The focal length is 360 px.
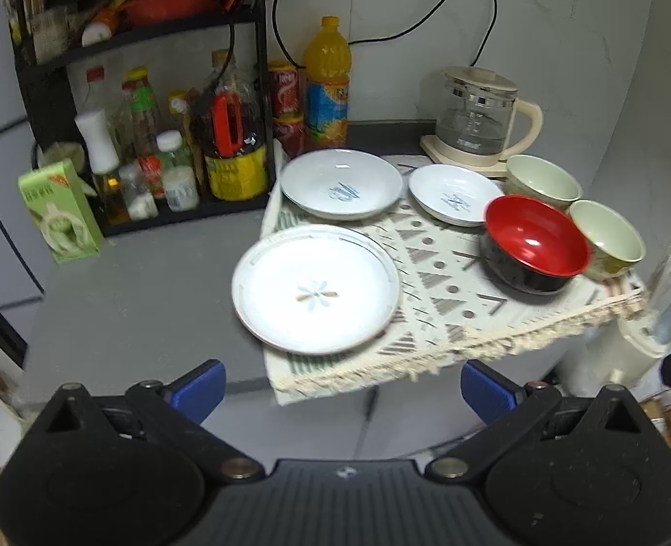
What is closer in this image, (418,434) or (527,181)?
(527,181)

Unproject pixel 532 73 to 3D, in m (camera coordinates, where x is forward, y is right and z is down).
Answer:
(0.717, 0.499, -0.513)

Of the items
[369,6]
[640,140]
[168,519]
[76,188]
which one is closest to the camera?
[168,519]

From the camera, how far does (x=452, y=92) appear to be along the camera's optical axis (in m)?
0.592

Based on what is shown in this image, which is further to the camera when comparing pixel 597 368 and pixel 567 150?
pixel 567 150

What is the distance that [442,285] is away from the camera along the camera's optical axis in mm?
471

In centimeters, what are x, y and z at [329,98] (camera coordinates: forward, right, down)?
(59.2, -1.1, -31.2)

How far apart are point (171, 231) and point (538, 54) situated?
0.922 meters

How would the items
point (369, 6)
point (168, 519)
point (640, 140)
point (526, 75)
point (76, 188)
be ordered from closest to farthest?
point (168, 519)
point (76, 188)
point (369, 6)
point (526, 75)
point (640, 140)

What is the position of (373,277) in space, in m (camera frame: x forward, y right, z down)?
(0.459, 0.049, 0.006)

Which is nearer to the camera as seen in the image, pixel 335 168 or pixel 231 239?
pixel 231 239

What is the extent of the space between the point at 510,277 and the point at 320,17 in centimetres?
56.2

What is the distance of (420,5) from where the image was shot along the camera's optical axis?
56.1cm

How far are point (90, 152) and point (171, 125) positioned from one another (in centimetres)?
14.0

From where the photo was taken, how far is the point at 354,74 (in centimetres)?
65.7

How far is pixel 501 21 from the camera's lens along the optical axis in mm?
602

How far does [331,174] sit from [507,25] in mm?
559

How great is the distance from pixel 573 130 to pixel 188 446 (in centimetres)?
121.7

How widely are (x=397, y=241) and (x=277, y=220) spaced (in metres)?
0.180

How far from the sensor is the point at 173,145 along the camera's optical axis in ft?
1.599

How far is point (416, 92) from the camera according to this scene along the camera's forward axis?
71.3cm

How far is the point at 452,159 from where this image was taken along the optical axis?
2.186ft

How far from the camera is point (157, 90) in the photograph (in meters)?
0.561
